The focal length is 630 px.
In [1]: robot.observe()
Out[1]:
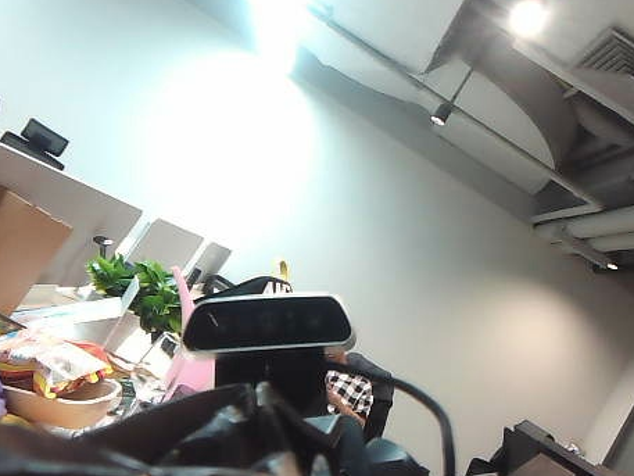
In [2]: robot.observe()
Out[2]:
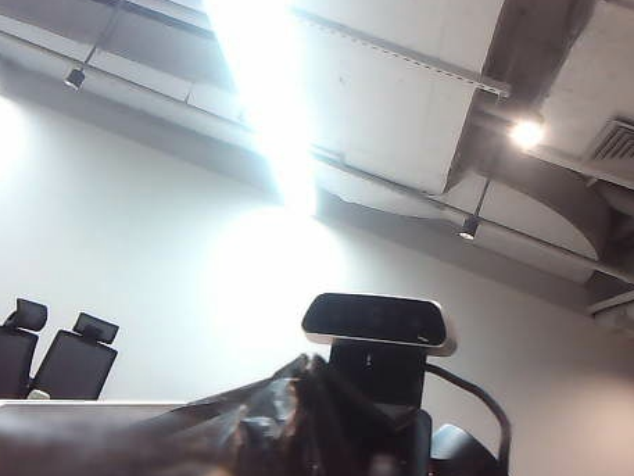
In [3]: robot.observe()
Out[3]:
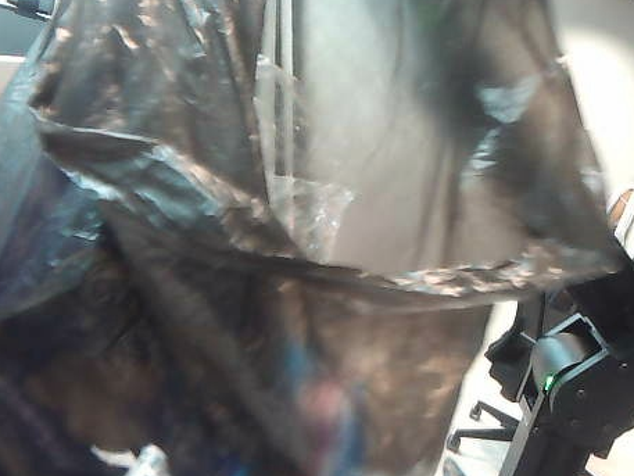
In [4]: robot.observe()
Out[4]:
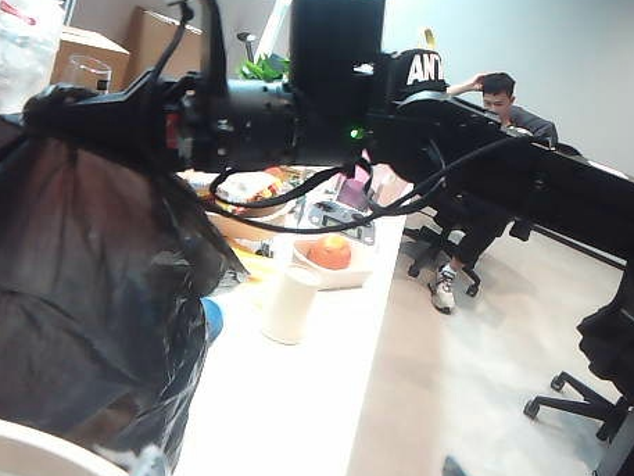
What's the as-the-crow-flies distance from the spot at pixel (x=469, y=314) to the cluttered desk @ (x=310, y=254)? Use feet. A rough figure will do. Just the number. 8
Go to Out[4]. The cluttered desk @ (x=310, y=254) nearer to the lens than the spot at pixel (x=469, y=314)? Yes
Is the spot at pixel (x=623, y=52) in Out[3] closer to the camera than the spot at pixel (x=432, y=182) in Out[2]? No
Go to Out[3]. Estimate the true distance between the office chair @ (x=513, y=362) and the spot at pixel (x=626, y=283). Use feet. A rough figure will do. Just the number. 8
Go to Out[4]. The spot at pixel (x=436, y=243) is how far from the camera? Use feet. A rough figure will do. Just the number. 12
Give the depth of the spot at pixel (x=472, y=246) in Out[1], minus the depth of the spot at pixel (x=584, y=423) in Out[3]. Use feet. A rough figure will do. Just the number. 16
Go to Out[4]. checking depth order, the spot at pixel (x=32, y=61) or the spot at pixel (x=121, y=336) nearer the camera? spot at pixel (x=121, y=336)
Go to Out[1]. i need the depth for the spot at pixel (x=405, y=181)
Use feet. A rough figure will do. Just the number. 18
